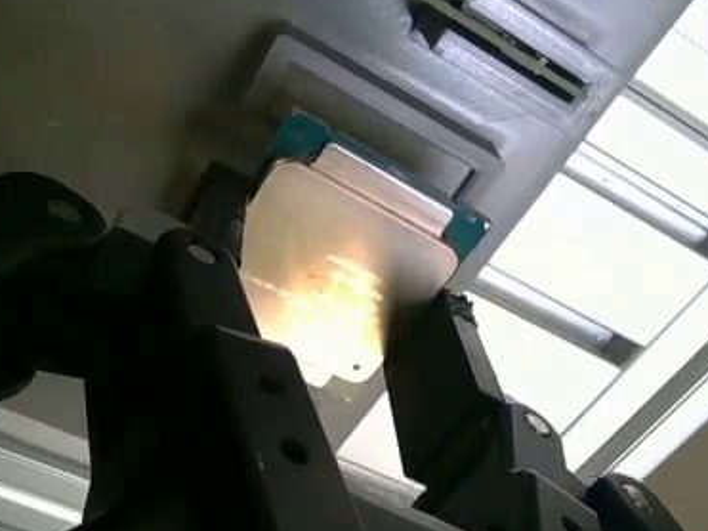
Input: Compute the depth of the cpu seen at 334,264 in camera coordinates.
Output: About 14.7 centimetres
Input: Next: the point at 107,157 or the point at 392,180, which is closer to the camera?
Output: The point at 392,180
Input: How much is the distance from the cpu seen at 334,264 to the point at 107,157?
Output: About 6.6 centimetres
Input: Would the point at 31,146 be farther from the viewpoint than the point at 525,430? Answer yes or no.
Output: Yes
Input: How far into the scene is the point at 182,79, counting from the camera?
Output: About 16.7 centimetres
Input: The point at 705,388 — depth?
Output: About 22.9 centimetres
